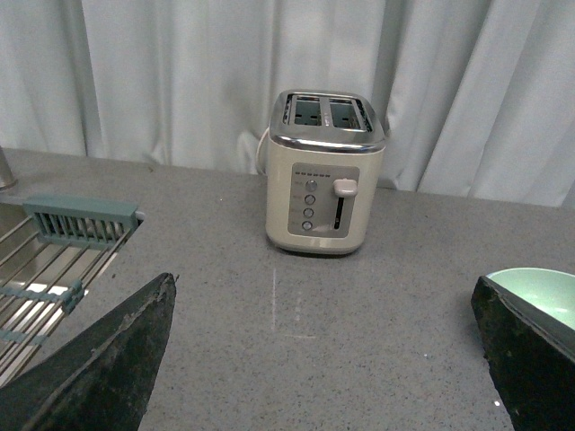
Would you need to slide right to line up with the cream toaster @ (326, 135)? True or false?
true
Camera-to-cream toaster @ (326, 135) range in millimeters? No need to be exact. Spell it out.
four hundred forty-four millimetres
